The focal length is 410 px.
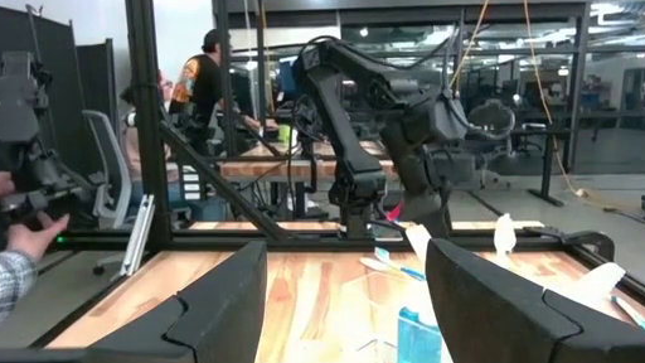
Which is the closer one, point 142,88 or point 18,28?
point 142,88

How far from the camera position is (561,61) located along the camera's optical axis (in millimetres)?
4077

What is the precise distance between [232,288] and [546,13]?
15.631 ft

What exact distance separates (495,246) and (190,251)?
54.2 cm

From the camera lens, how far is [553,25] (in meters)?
4.023

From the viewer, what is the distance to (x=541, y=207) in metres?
3.812

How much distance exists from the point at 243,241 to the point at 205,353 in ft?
2.305

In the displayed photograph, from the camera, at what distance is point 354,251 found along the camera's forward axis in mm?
730

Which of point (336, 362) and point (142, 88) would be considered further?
point (142, 88)

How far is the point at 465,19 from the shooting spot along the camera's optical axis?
3.917 meters

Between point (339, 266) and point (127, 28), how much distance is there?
1.718ft

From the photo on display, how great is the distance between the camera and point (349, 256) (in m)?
0.717

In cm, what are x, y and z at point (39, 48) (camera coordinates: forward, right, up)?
(288.8, -201.3, 94.4)

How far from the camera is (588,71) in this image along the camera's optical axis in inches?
161.59

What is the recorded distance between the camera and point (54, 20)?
309.3 centimetres

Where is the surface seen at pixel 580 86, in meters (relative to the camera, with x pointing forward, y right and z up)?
(4.122, 2.562, 0.943)

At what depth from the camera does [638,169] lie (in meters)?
4.251

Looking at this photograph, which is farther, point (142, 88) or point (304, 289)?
point (142, 88)

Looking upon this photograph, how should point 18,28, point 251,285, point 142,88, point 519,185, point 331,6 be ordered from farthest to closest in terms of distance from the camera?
point 519,185 > point 331,6 > point 18,28 > point 142,88 > point 251,285

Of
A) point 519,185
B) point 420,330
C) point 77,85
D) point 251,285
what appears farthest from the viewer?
point 519,185

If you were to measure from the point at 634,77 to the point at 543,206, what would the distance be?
161.3 centimetres

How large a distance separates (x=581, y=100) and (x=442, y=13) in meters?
1.678

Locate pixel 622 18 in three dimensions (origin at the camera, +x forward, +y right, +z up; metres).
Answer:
(4.013, 2.896, 1.569)
